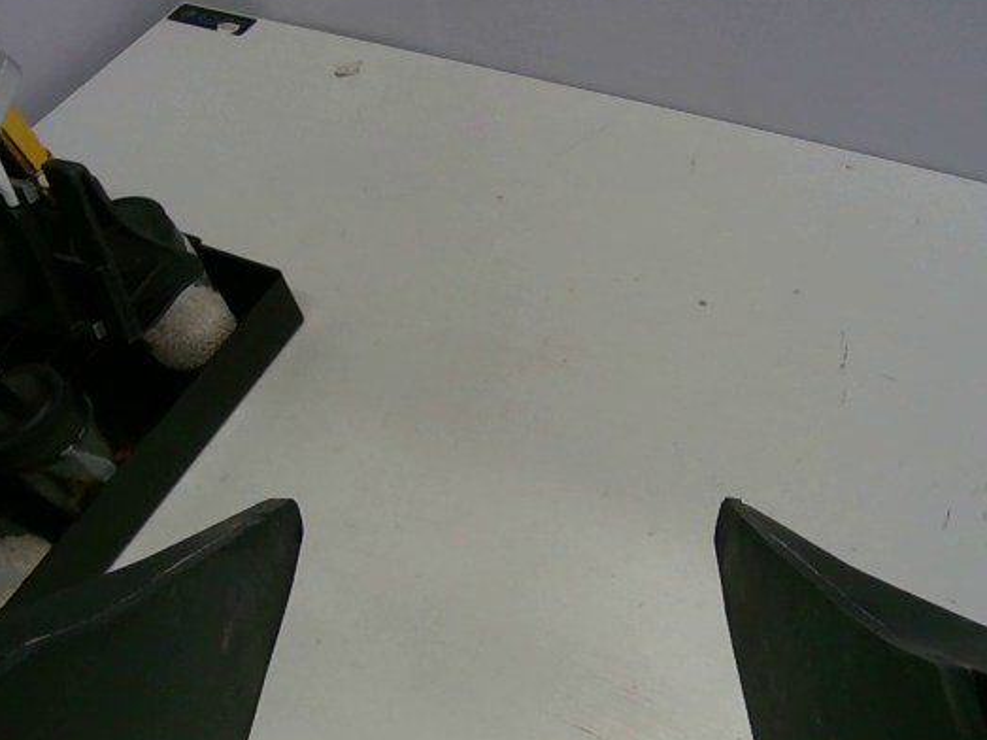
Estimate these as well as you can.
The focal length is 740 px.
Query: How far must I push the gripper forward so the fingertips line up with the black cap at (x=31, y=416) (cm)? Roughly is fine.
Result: 19 cm
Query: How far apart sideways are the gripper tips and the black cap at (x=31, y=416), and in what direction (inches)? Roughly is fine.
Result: 11 in to the left
